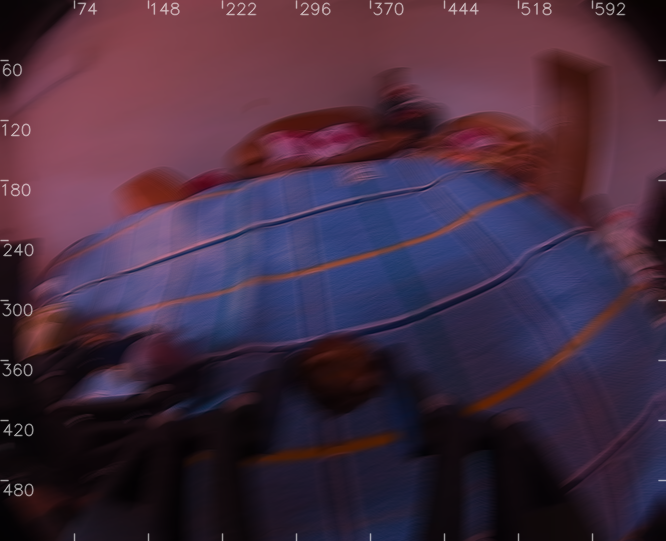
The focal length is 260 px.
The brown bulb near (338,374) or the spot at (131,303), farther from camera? The spot at (131,303), by depth.
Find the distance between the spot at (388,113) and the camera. It's 124.5in away.
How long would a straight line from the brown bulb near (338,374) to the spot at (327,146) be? They're about 99.8in apart.
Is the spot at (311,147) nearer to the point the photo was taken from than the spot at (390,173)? No.
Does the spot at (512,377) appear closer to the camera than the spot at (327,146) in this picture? Yes.
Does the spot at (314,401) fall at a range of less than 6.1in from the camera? Yes.
